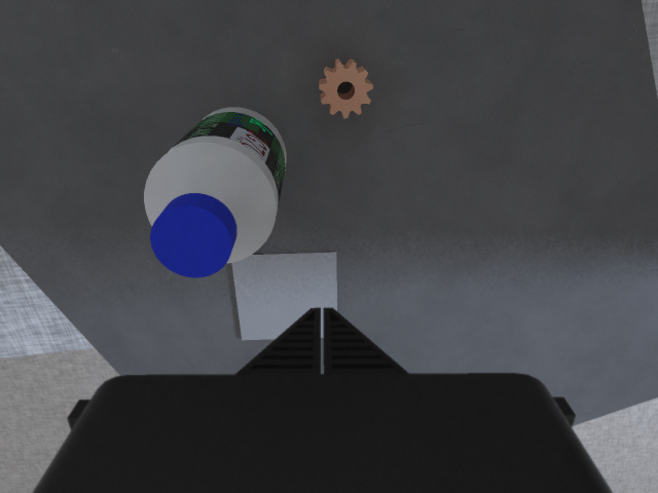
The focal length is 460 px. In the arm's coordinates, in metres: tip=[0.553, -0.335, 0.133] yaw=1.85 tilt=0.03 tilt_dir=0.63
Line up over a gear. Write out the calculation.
Gear: at (353, 95)
Spot straight below the gripper: (318, 162)
Error right in the picture: about 0.017 m
Error up in the picture: about 0.042 m
Picture right, in the arm's axes = (cos(yaw), sin(yaw)) = (cos(1.85), sin(1.85)) = (-0.276, 0.961)
Picture up, in the arm's axes = (-sin(yaw), cos(yaw)) = (-0.961, -0.276)
Move = error right * picture right + error up * picture up = 0.017 * (-0.276, 0.961) + 0.042 * (-0.961, -0.276) = (-0.045, 0.005) m
Goal = tip + move = (0.553, -0.335) + (-0.045, 0.005) = (0.508, -0.330) m
Length of the move = sqrt((-0.045)^2 + 0.005^2) = 0.045 m
Lined up to begin with (within 0.02 m)? 0.045 >= 0.02, so no
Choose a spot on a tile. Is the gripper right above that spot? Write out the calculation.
Tile: at (283, 290)
Spot straight below the gripper: (318, 162)
Error right in the picture: about -0.024 m
Error up in the picture: about -0.089 m
Picture right, in the arm's axes = (cos(yaw), sin(yaw)) = (cos(1.85), sin(1.85)) = (-0.276, 0.961)
Picture up, in the arm's axes = (-sin(yaw), cos(yaw)) = (-0.961, -0.276)
Move = error right * picture right + error up * picture up = -0.024 * (-0.276, 0.961) + (-0.089) * (-0.961, -0.276) = (0.092, 0.002) m
Goal = tip + move = (0.553, -0.335) + (0.092, 0.002) = (0.645, -0.333) m
Length of the move = sqrt(0.092^2 + 0.002^2) = 0.092 m
Lined up (within 0.02 m)? 0.092 >= 0.02, so no
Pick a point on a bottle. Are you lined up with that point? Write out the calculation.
Bottle: at (216, 192)
Spot straight below the gripper: (318, 162)
Error right in the picture: about -0.041 m
Error up in the picture: about 0.018 m (as if seen from straight overhead; perspective puts the point's pixel below the landing spot)
Picture right, in the arm's axes = (cos(yaw), sin(yaw)) = (cos(1.85), sin(1.85)) = (-0.276, 0.961)
Picture up, in the arm's axes = (-sin(yaw), cos(yaw)) = (-0.961, -0.276)
Move = error right * picture right + error up * picture up = -0.041 * (-0.276, 0.961) + 0.018 * (-0.961, -0.276) = (-0.006, -0.044) m
Goal = tip + move = (0.553, -0.335) + (-0.006, -0.044) = (0.547, -0.379) m
Length of the move = sqrt((-0.006)^2 + (-0.044)^2) = 0.044 m
Lined up (within 0.02 m)? 0.044 >= 0.02, so no
